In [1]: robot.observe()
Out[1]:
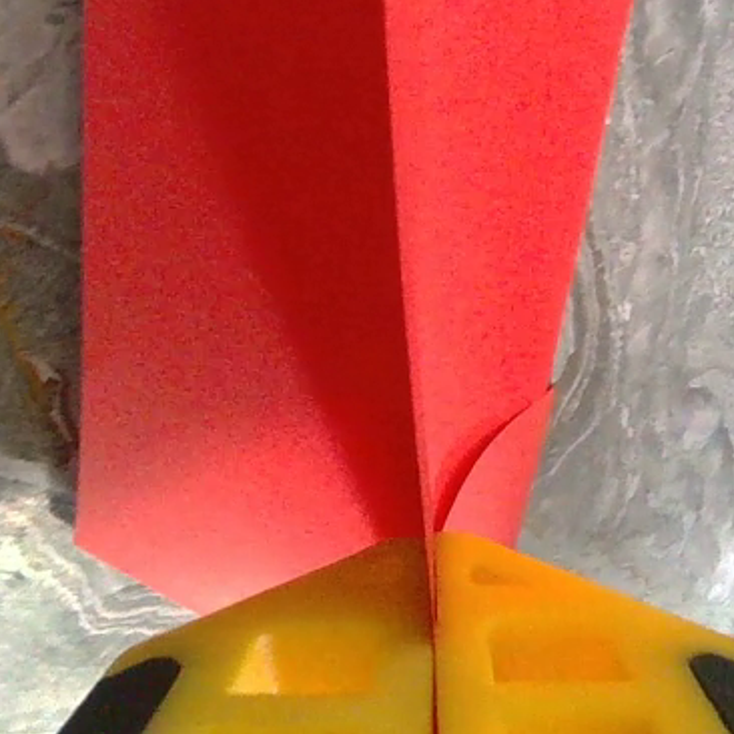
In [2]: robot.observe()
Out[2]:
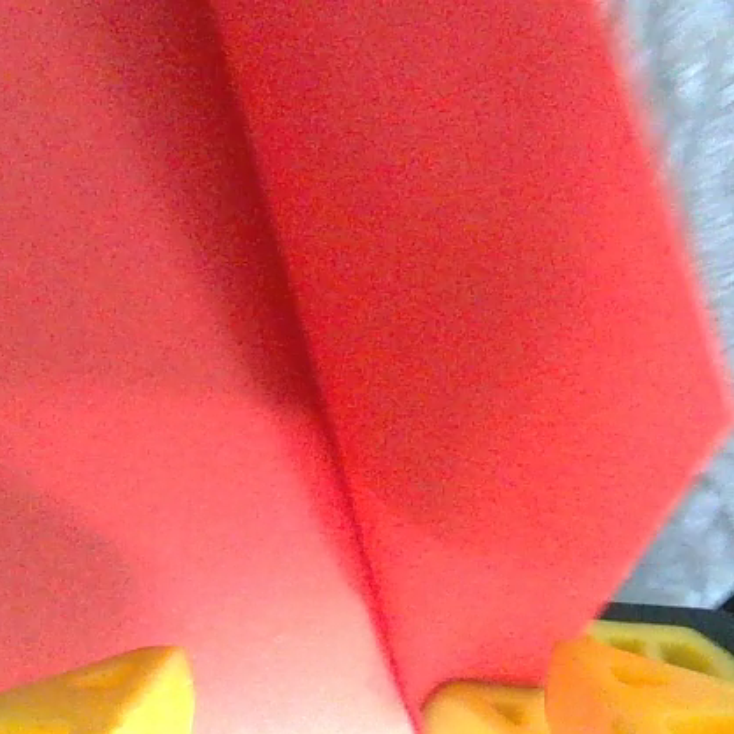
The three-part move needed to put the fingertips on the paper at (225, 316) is 1.9 cm left, 4.5 cm up and 1.9 cm forward.
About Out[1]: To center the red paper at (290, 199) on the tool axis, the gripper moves 1.7 cm left and 3.9 cm up.
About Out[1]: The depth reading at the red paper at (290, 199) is 9.5 cm.
